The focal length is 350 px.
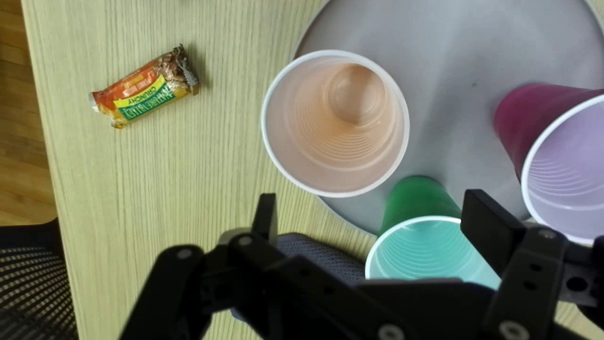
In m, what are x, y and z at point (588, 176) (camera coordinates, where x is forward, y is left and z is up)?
(0.267, -0.218, -0.005)

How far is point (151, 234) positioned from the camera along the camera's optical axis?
443 mm

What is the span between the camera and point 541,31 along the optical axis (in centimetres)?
26.8

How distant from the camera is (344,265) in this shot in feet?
1.181

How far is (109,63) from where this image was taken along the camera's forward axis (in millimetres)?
367

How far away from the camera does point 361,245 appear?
37.6 cm

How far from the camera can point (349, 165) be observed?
24.7 centimetres

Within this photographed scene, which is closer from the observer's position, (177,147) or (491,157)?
(491,157)

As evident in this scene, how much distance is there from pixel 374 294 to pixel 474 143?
0.261m

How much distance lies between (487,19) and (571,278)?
0.230 meters

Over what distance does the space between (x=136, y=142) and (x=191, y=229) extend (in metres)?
0.120

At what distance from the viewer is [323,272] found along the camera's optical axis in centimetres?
9.3

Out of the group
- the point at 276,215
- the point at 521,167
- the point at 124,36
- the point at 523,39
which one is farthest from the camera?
the point at 124,36

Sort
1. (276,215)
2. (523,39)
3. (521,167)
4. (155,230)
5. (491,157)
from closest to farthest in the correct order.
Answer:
(276,215)
(521,167)
(523,39)
(491,157)
(155,230)

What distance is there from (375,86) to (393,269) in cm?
15.8

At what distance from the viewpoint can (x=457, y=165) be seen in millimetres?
318

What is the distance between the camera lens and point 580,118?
0.922ft

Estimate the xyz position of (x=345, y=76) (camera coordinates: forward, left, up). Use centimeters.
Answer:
(31.2, -3.7, 8.4)

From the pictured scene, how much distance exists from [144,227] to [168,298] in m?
0.393

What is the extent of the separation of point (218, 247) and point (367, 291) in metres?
0.056

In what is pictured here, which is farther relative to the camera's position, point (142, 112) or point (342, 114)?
point (142, 112)

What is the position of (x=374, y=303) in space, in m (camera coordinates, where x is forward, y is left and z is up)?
(0.078, -0.016, -0.030)

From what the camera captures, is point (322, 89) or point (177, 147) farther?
point (177, 147)
